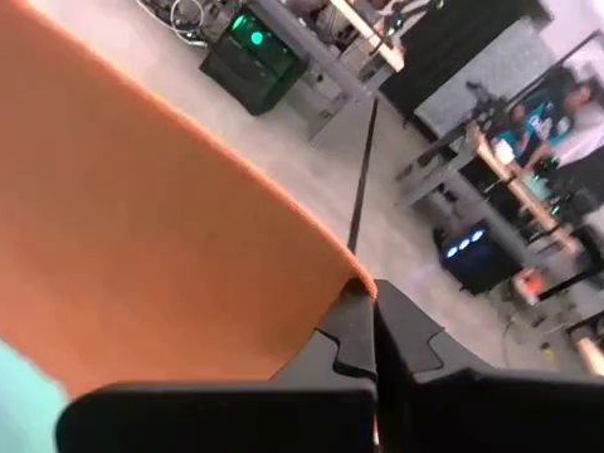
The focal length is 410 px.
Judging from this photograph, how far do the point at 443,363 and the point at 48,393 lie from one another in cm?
35.0

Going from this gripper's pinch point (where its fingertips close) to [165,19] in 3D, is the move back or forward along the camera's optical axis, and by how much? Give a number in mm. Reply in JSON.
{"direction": "forward", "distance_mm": 2142}

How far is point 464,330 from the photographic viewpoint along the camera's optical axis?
2430mm

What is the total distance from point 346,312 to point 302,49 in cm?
239.8

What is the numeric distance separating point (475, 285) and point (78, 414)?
3097 millimetres

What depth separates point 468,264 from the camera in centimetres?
280.9

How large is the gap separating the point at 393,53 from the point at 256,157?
3.499 feet

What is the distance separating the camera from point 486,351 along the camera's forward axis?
2.447 metres

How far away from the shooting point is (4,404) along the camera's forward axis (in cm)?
29.6

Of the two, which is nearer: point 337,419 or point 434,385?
point 337,419

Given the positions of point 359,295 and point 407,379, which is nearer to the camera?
point 407,379

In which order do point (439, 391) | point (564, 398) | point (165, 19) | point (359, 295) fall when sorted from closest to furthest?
point (564, 398)
point (439, 391)
point (359, 295)
point (165, 19)

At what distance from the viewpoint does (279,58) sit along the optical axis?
7.341 feet

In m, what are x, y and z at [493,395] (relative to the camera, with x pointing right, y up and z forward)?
(0.019, -0.016, 0.038)

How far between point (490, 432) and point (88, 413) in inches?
1.47

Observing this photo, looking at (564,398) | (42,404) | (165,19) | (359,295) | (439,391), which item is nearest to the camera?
(564,398)

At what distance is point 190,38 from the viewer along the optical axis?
233.2 cm

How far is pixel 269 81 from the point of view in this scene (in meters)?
2.271

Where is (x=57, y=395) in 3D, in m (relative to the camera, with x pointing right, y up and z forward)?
(-0.188, -0.130, 0.319)

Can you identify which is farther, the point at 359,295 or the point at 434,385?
the point at 359,295

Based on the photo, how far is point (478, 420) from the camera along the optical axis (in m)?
0.041

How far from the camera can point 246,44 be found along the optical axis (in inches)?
87.73

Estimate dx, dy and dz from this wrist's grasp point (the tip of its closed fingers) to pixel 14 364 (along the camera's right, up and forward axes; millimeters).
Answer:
(-232, -85, 205)

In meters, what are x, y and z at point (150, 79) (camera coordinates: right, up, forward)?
(-0.683, 0.663, 1.870)

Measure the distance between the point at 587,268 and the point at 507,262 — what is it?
1003 mm

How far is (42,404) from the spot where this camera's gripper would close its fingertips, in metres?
0.312
